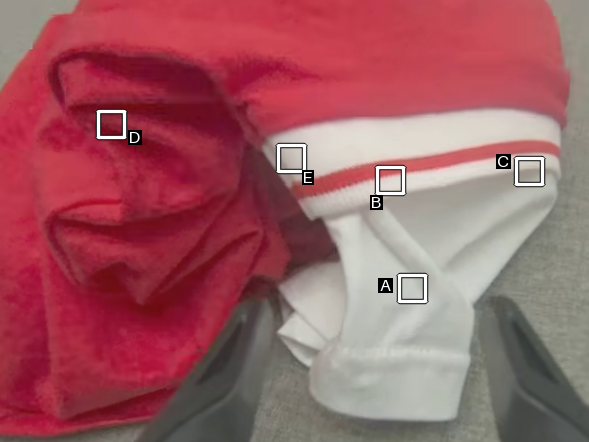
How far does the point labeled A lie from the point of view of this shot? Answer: about 11.3cm
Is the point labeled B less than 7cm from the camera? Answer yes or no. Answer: no
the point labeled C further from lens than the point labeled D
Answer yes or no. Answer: yes
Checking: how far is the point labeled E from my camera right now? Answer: about 10.2cm
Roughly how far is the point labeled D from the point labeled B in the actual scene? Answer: about 5.5cm
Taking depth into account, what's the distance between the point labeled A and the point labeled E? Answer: about 3.9cm
